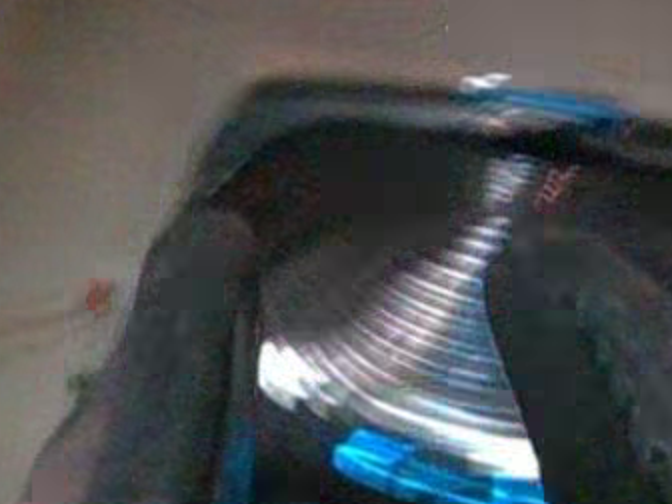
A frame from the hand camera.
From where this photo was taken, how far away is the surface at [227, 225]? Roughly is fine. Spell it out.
Nine centimetres.

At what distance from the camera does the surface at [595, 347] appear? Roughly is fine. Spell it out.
Seven centimetres.

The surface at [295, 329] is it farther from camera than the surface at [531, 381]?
Yes.

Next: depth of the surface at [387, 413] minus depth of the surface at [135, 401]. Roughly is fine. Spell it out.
Forty-five centimetres.

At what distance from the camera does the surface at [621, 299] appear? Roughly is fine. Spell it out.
Eight centimetres.

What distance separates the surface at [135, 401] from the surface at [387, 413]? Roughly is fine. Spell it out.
Forty-six centimetres.

